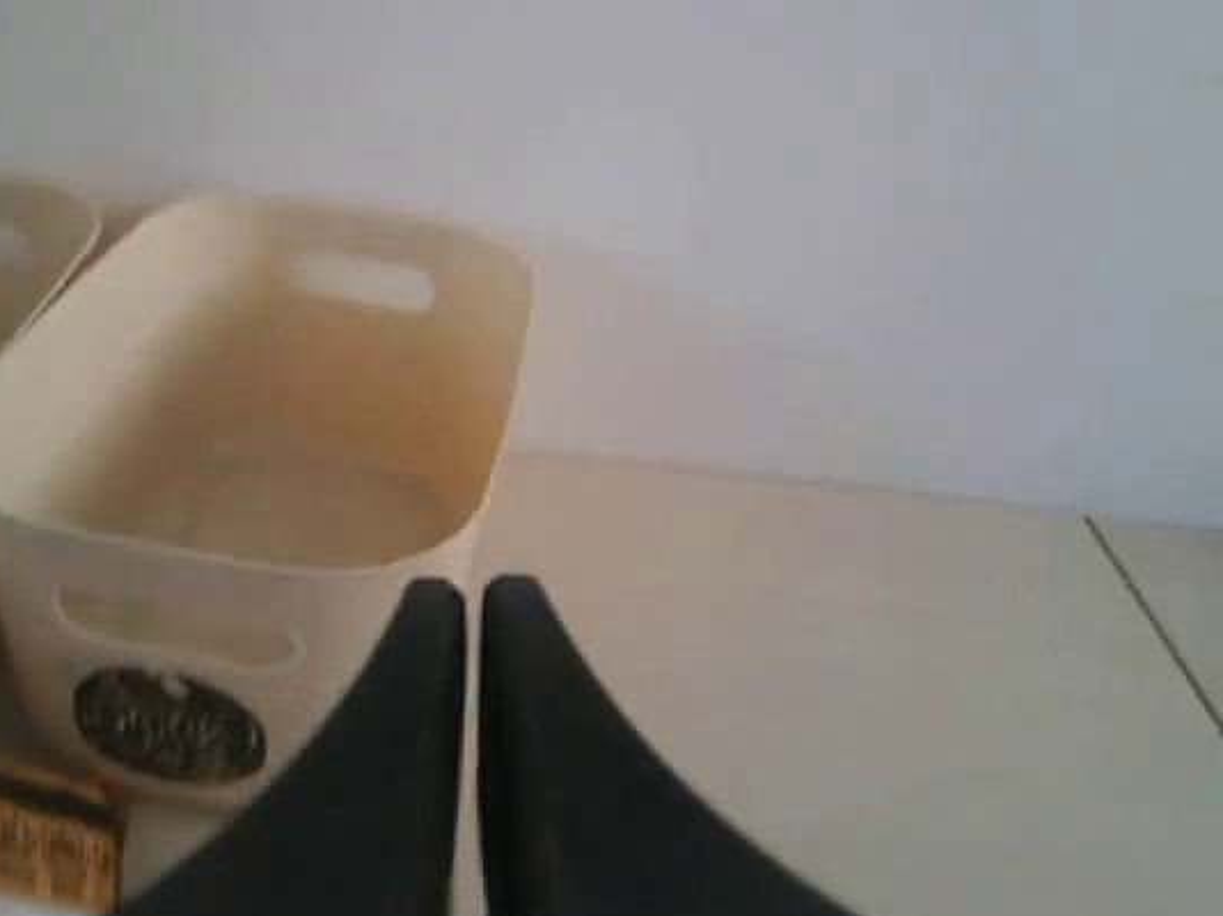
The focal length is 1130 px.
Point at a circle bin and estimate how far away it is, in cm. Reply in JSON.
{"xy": [250, 447], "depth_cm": 59.9}
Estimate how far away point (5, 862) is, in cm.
34.0
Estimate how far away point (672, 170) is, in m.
0.523
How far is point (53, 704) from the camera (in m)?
0.400
